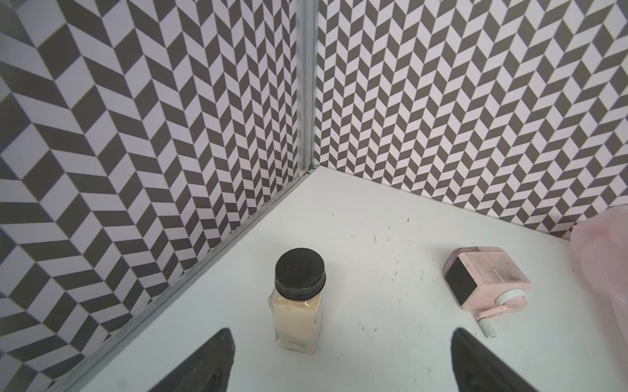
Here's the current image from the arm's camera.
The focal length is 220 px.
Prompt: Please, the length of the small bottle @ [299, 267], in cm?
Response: about 10.4 cm

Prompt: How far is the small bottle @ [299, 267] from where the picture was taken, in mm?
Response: about 194 mm

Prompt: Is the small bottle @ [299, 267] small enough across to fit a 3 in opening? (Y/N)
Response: Y

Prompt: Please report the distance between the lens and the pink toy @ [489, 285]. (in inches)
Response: about 10.1 in

